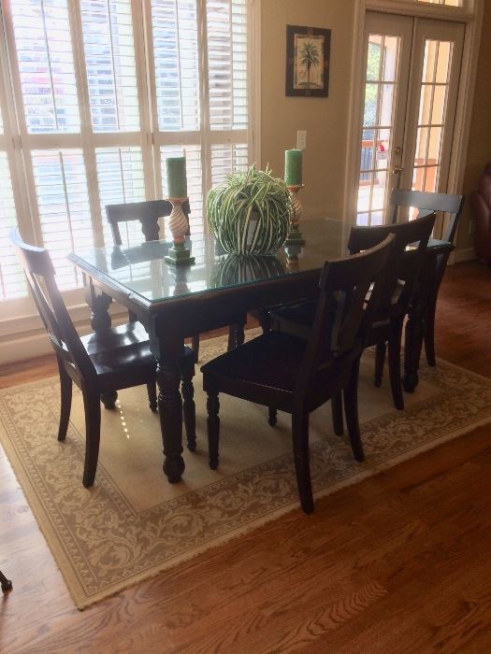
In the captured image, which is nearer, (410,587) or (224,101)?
(410,587)

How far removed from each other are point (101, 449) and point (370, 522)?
111 centimetres

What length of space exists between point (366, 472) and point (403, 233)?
92 cm

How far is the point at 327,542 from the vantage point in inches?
68.1

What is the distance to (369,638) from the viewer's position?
4.62 feet

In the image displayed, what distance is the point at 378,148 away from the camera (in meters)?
4.26

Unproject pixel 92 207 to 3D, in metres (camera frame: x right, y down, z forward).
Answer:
(-0.88, -0.69, 3.08)

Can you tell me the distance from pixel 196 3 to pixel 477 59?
263cm

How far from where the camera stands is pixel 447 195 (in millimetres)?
2791

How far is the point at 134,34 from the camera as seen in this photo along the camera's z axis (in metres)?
2.97

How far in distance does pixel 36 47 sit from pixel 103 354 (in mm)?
1746

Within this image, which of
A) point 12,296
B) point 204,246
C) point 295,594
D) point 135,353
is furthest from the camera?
point 12,296

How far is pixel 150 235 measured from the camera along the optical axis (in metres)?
2.66

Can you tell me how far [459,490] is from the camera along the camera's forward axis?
197 centimetres

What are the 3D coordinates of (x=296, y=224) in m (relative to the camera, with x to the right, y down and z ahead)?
(0.24, -0.48, 2.52)

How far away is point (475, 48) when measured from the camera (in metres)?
4.41

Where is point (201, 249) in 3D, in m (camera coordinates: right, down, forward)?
(-0.19, -0.34, 2.34)

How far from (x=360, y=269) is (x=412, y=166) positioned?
3.33m

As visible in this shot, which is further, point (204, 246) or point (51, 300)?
point (204, 246)

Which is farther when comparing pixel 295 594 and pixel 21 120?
pixel 21 120

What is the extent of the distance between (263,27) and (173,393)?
8.59ft

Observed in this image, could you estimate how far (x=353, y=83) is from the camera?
3.84m

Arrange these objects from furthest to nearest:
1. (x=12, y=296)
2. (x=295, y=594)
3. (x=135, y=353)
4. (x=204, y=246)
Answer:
(x=12, y=296)
(x=204, y=246)
(x=135, y=353)
(x=295, y=594)
